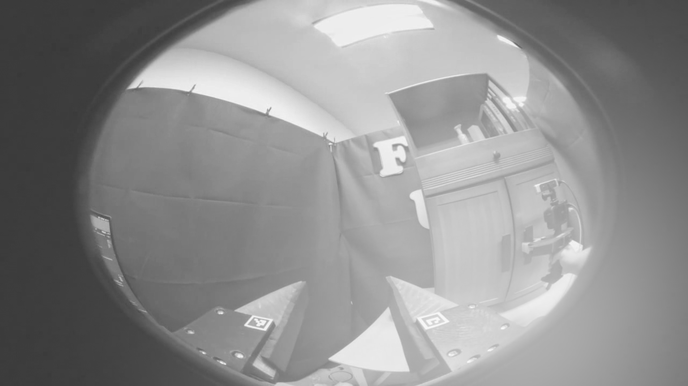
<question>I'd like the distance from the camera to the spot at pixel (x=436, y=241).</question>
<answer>about 413 millimeters</answer>
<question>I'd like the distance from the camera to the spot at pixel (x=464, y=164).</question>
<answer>about 388 millimeters</answer>
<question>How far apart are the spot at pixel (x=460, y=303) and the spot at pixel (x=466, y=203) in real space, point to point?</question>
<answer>about 346 millimeters</answer>
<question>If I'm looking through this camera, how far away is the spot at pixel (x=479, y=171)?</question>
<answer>about 358 millimeters</answer>
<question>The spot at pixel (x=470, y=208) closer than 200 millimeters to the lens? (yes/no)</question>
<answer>no</answer>
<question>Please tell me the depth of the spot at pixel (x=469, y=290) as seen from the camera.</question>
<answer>about 320 millimeters</answer>
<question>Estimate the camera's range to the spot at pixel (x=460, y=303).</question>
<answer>about 322 millimeters</answer>
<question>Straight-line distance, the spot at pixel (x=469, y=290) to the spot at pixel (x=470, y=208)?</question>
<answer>about 275 millimeters</answer>
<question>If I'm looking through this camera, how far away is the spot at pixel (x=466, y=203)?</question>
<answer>about 378 millimeters</answer>
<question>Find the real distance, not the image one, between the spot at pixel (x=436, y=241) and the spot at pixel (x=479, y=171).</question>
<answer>about 254 millimeters</answer>
